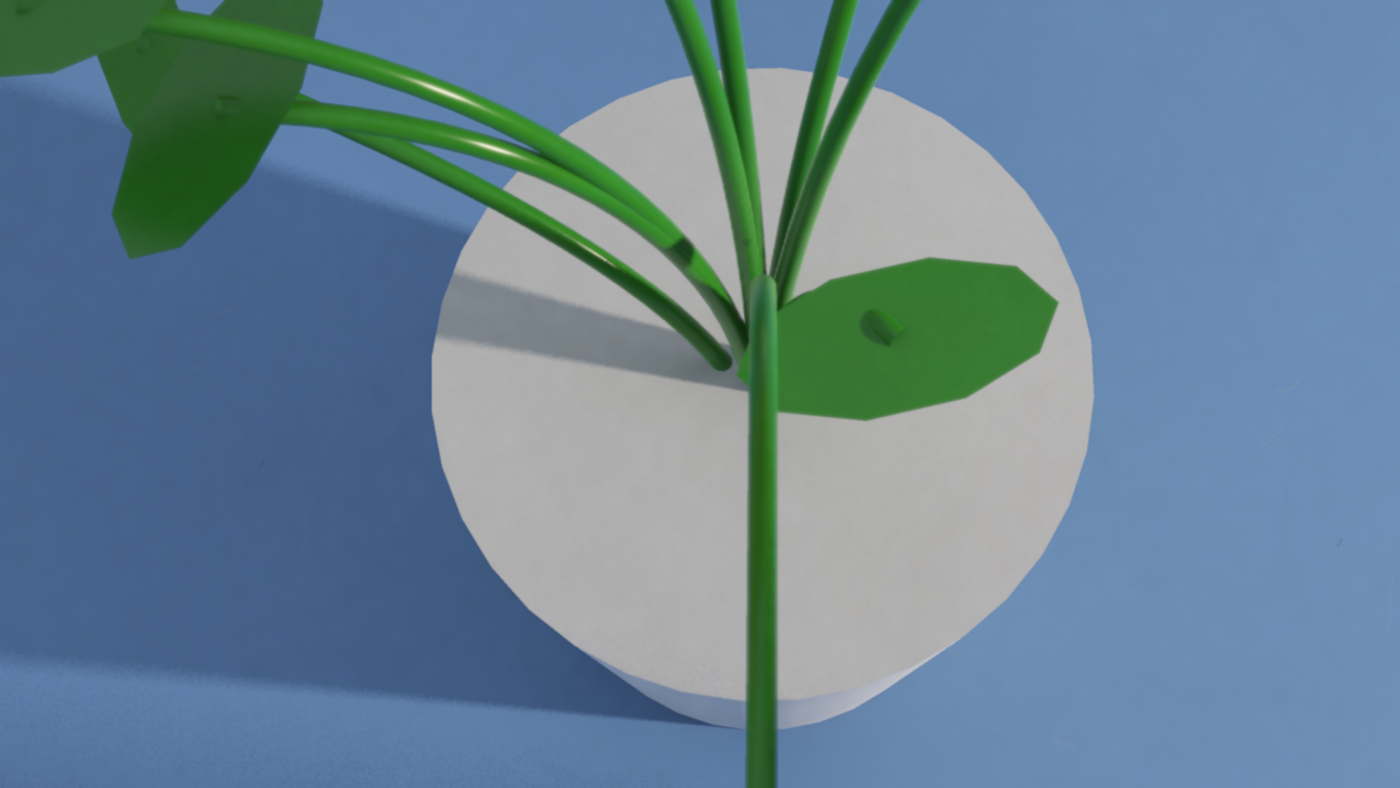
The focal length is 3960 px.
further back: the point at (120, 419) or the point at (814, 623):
The point at (120, 419).
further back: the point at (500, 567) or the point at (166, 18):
The point at (500, 567).
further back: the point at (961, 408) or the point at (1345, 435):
The point at (1345, 435).
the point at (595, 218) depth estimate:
740 mm.
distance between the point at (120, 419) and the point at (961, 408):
207 mm.
